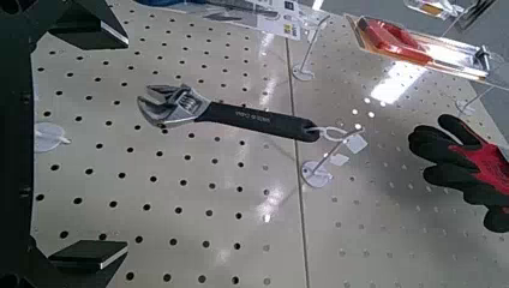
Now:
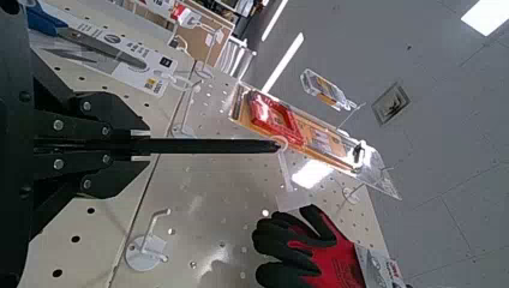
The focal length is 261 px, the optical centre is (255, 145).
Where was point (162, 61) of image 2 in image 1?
[286, 5]
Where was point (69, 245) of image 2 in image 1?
[263, 172]
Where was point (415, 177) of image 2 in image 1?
out of view
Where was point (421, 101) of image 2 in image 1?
out of view
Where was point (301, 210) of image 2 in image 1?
[440, 121]
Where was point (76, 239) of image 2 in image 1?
[265, 168]
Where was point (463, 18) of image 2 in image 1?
out of view
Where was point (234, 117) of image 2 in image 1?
[361, 45]
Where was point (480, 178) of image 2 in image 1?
out of view
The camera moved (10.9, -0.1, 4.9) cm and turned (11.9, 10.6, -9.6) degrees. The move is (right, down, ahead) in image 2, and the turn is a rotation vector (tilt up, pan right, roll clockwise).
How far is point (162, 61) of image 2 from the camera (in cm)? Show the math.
In image 1: (286, 5)
Lens distortion: small
Without the rotation = (286, 5) rotated by (-11.9, -10.6, 9.6) degrees = (254, 72)
Shift in x = 254 - 162 = 92 px
Pixels from centre = 254 - 255 = -1 px
Depth = (focal length * move right - pixels from centre * move ahead) / shift = (261 * 10.9 - (-1) * 4.9) / 92 = (2844.9 - (-4.9)) / 92 = 2849.8 / 92 = 31.0 cm
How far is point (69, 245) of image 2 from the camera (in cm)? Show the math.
In image 1: (263, 172)
Lens distortion: small
Without the rotation = (263, 172) rotated by (-11.9, -10.6, 9.6) degrees = (204, 226)
Shift in x = 204 - 69 = 135 px
Pixels from centre = 204 - 255 = -51 px
Depth = (focal length * move right - pixels from centre * move ahead) / shift = (261 * 10.9 - (-51) * 4.9) / 135 = (2844.9 - (-249.9)) / 135 = 3094.8 / 135 = 22.9 cm
